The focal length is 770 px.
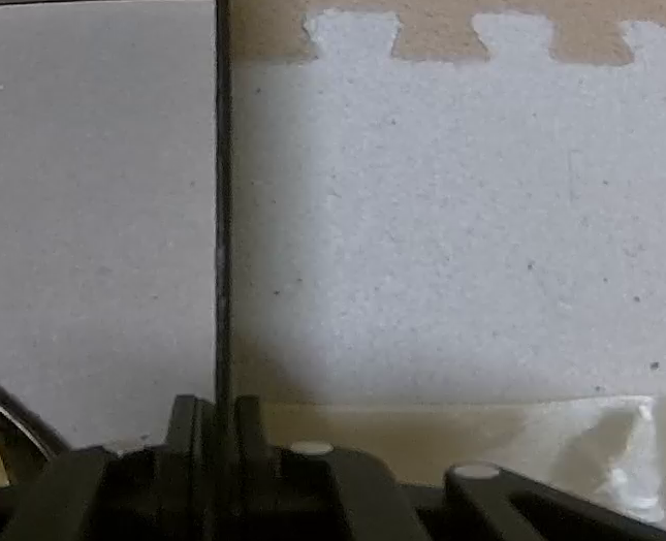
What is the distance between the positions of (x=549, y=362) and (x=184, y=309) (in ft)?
0.294

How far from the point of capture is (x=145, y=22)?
18.9 cm

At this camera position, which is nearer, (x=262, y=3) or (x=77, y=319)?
(x=77, y=319)

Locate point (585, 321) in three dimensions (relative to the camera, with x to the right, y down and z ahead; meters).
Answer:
(0.065, 0.013, 0.188)

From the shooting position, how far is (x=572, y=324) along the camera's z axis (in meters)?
0.188

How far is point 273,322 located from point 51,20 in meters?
0.099

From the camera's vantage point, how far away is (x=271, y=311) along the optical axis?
0.586 ft

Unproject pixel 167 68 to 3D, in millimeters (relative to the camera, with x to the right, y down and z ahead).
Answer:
(-41, -51, 187)

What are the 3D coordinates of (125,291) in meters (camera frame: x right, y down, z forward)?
(-0.048, 0.005, 0.173)

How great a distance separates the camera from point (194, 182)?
0.181 meters

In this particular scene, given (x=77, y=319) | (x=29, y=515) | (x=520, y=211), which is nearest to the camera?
(x=29, y=515)

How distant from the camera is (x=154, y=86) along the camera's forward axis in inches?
7.31

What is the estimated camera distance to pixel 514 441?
17.7 cm

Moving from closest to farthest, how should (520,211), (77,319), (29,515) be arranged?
1. (29,515)
2. (77,319)
3. (520,211)

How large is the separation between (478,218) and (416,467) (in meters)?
0.063

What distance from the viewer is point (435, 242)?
18.8 cm

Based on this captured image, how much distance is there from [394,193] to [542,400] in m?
0.063

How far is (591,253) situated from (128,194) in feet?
0.388

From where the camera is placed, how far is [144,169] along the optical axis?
0.592 feet

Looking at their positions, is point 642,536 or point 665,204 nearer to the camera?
point 642,536

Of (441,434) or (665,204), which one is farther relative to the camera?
(665,204)

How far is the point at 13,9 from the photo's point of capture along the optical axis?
18.5 cm
